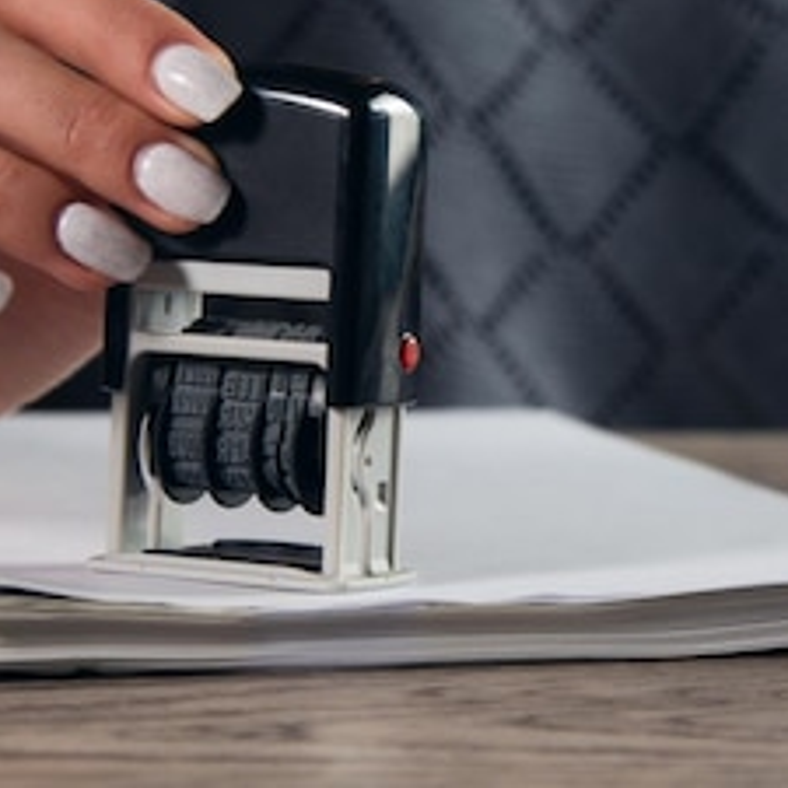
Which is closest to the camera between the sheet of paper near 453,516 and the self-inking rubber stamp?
The self-inking rubber stamp, it seems.
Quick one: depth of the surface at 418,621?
Somewhere near 66.3 cm.
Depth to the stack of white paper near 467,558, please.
Close to 71.8 cm.
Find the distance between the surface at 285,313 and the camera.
About 68.1 cm.
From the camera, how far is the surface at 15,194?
Close to 69.9 cm.
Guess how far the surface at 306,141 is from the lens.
Estimated at 66.5 cm.
